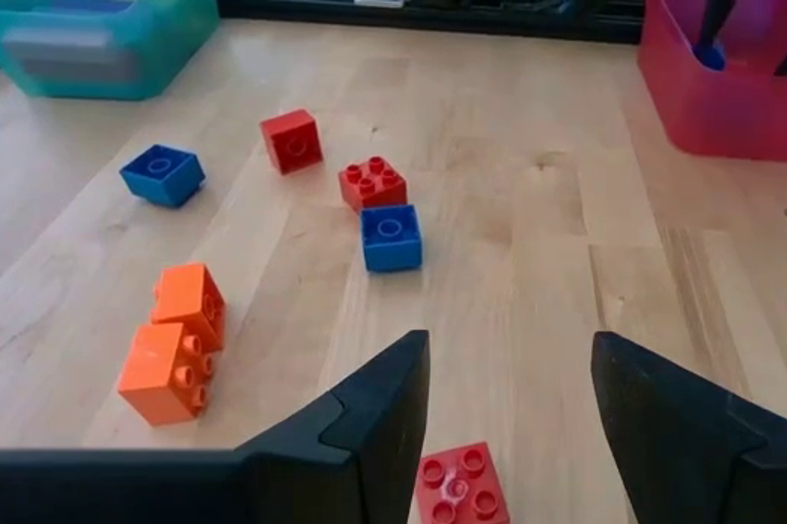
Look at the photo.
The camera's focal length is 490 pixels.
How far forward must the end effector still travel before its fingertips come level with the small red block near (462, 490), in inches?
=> The forward offset of the small red block near (462, 490) from the gripper's fingertips along the approach axis is 1.9 inches.
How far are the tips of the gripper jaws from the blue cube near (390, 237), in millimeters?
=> The distance from the fingertips to the blue cube near (390, 237) is 172 millimeters.
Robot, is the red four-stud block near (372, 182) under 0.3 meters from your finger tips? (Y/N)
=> Y
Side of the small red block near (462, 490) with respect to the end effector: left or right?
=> The small red block near (462, 490) lies to the gripper's left.
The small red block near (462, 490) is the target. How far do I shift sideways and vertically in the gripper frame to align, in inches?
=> The sideways and vertical offset from the gripper's axis to the small red block near (462, 490) is 0.5 inches left and 3.3 inches down.
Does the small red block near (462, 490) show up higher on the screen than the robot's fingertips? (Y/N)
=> N.
